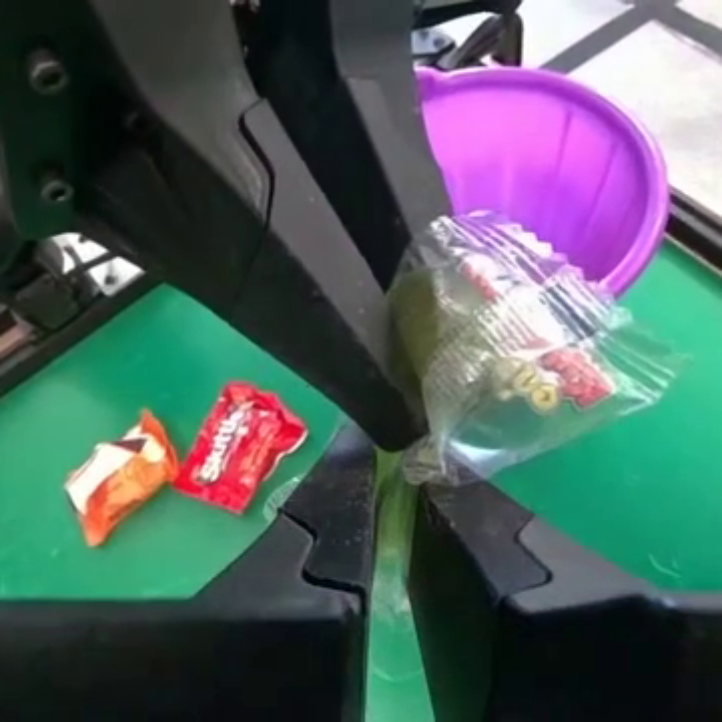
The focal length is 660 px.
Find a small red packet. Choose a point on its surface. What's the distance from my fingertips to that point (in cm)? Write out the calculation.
Where the fingertips would meet: pixel (401, 468), depth ≈ 10.9 cm
Small red packet: pixel (253, 432), depth ≈ 41.4 cm
Ahead = object depth - fingertip depth = 41.4 - 10.9 = 30.5 cm
Right of the fingertips ≈ -6.3 cm
Down from the fingertips ≈ 2.9 cm
Distance = √(ahead² + right² + down²) = √(30.5² + (-6.3)² + 2.9²) = 31.3 cm
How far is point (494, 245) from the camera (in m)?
0.096
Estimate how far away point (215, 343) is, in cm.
46.8
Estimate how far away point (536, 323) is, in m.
0.090
